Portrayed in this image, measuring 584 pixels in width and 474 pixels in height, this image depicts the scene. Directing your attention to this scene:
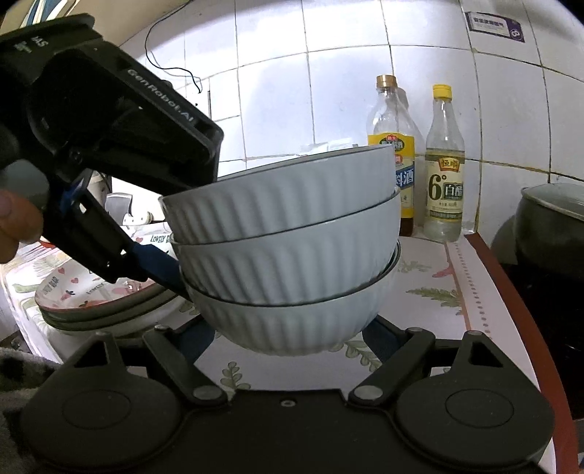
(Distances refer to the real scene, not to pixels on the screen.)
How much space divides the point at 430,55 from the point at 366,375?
0.50 m

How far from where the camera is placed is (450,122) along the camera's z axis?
1.091 feet

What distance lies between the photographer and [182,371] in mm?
64

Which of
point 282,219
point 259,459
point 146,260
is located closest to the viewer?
point 259,459

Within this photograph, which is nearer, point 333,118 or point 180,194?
point 180,194

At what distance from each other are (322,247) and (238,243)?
0.02 m

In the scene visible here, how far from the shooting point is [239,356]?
19.5cm

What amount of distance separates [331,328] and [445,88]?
42.7cm

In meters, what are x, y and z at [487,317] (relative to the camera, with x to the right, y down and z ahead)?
(0.189, 0.061, 0.200)

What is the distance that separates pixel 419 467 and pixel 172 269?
0.513 feet

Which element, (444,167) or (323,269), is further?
(444,167)

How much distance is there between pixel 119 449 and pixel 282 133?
1.770 ft

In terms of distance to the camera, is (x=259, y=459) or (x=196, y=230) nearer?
(x=259, y=459)

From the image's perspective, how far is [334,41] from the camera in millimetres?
383

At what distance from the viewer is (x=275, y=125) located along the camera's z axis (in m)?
0.50

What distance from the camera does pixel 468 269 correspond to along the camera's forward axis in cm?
29.1

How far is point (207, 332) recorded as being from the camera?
116 millimetres

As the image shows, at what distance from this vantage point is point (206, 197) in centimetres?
7.2

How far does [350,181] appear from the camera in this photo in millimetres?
73

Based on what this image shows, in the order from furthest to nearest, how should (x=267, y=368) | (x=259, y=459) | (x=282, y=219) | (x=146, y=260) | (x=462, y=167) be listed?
(x=462, y=167) → (x=267, y=368) → (x=146, y=260) → (x=282, y=219) → (x=259, y=459)

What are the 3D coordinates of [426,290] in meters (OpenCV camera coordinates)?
(0.148, 0.040, 0.260)

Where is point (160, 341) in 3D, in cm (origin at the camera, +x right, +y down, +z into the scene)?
(-4.2, 3.0, 8.0)

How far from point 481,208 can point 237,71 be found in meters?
0.56
